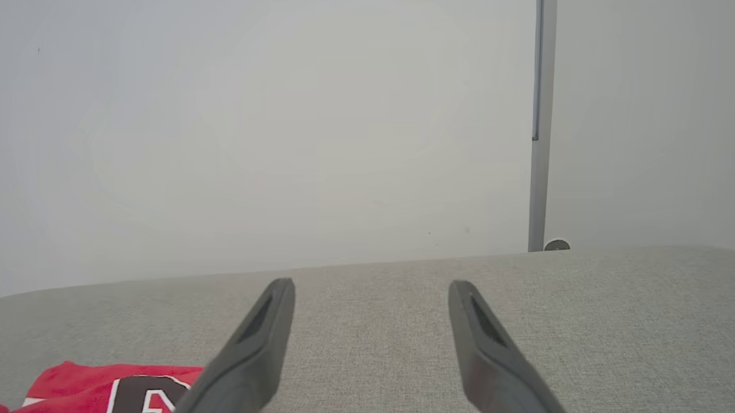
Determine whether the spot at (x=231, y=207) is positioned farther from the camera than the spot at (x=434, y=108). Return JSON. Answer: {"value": true}
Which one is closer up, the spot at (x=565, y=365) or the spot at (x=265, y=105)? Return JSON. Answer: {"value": "spot at (x=565, y=365)"}
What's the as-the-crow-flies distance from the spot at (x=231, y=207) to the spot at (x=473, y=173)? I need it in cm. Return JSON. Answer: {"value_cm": 41.9}
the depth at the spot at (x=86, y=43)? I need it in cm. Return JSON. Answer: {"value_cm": 63.2}
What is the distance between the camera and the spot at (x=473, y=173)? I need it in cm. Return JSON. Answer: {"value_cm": 62.6}
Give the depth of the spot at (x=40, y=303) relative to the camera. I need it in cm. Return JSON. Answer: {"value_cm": 49.6}
